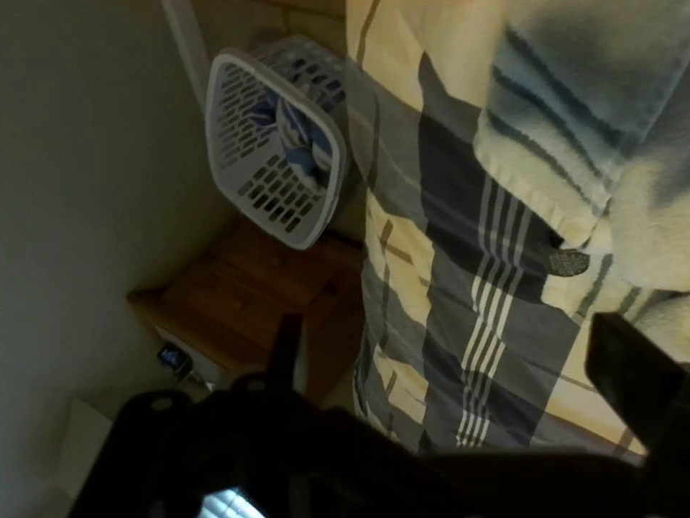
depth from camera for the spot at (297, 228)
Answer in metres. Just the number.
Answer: 1.554
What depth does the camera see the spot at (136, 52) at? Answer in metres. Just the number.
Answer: 1.507
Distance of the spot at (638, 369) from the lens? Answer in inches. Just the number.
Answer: 5.2
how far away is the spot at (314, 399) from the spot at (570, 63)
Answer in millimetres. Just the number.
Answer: 1442
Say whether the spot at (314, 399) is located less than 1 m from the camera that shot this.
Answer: no
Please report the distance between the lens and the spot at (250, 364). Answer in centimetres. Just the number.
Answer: 147.8
